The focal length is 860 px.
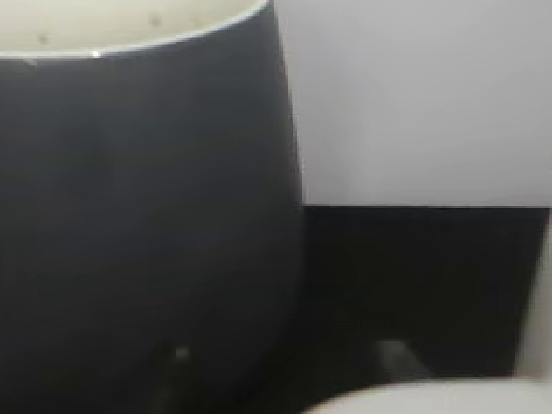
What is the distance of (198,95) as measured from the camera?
138mm

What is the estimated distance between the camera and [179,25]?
0.183 m

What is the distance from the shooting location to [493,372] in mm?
183

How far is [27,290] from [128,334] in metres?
0.018

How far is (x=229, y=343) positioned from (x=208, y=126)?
0.043 meters

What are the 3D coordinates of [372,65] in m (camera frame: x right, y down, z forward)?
(0.026, -0.037, 0.225)

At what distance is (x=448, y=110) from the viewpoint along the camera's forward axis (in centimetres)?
23.1

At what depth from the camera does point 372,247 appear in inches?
8.93

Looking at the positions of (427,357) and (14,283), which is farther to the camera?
(427,357)

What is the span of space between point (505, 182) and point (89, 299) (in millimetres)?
139

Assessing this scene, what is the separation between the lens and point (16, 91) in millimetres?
125

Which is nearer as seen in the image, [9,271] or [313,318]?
[9,271]

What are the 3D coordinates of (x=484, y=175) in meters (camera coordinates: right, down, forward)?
(0.058, -0.009, 0.239)

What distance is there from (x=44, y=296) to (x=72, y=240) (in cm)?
1.1

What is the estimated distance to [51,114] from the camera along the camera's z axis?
0.416 ft

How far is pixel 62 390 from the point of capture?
0.147m

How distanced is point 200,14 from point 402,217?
0.297 ft

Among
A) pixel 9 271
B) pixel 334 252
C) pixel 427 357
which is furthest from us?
pixel 334 252

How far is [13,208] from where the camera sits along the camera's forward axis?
0.132m

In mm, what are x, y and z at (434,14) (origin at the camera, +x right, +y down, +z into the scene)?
(40, -49, 219)

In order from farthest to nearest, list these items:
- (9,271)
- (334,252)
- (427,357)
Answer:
(334,252) > (427,357) > (9,271)

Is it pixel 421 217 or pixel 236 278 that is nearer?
pixel 236 278

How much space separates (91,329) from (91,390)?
12mm
